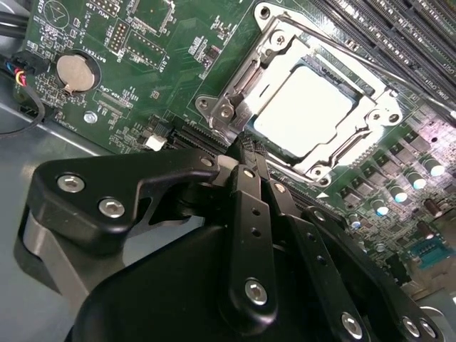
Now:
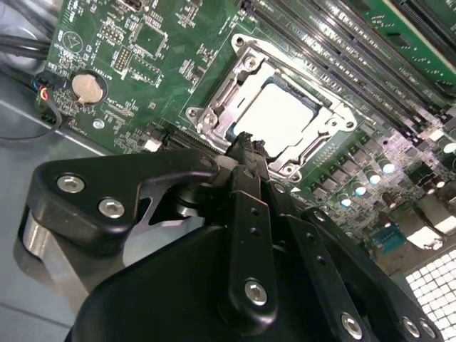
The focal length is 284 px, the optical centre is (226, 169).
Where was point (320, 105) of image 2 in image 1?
[361, 94]
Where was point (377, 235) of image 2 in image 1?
[413, 247]
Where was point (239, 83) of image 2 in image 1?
[262, 66]
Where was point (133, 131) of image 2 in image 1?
[132, 126]
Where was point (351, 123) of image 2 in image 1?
[396, 116]
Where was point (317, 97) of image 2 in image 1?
[357, 84]
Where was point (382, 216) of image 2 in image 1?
[423, 225]
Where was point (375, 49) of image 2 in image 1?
[436, 21]
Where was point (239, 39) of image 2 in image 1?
[264, 10]
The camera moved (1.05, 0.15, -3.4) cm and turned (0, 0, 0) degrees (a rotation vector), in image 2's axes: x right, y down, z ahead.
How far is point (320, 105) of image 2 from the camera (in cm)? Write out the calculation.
Same point in image 1: (361, 94)
Lens distortion: small
Without the rotation = (361, 94) rotated by (0, 0, 0) degrees = (361, 94)
Disparity in x = 361 - 320 = 41 px
Pixels from centre = 361 - 226 = 135 px
Depth = (focal length · move right - pixels from centre · move ahead) / disparity = (284 · 1.05 - 135 · (-3.4)) / 41 = (298.2 - (-459)) / 41 = 757.2 / 41 = 18.5 cm
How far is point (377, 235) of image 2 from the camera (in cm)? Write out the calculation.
Same point in image 1: (413, 247)
Lens distortion: small
Without the rotation = (413, 247) rotated by (0, 0, 0) degrees = (413, 247)
Disparity in x = 413 - 377 = 36 px
Pixels from centre = 413 - 226 = 187 px
Depth = (focal length · move right - pixels from centre · move ahead) / disparity = (284 · 1.05 - 187 · (-3.4)) / 36 = (298.2 - (-635.8)) / 36 = 934 / 36 = 25.9 cm
